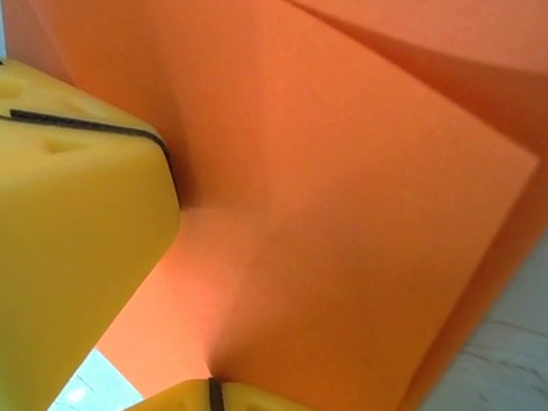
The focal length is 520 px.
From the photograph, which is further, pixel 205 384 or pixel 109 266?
pixel 205 384

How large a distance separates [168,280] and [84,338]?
27mm

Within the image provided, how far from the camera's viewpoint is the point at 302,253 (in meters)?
0.066

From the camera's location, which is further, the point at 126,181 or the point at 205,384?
the point at 205,384

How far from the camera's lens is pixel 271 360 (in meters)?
0.078

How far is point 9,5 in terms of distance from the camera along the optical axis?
0.089 metres

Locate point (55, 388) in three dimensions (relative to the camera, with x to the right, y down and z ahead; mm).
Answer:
(-26, 22, 59)

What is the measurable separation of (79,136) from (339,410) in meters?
0.052

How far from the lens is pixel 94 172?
0.059 metres

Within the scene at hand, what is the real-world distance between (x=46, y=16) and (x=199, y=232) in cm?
4.4

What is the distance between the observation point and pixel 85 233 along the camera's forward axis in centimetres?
5.9

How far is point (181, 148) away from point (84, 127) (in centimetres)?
1.4

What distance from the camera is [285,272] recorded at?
0.069m

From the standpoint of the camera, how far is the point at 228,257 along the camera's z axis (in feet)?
0.246

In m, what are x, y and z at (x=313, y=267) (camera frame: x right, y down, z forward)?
(0.005, 0.008, 0.065)

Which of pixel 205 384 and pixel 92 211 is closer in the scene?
pixel 92 211

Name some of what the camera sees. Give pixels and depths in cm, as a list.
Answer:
- paper [351,228]: 6.0 cm

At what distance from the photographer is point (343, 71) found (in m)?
0.053
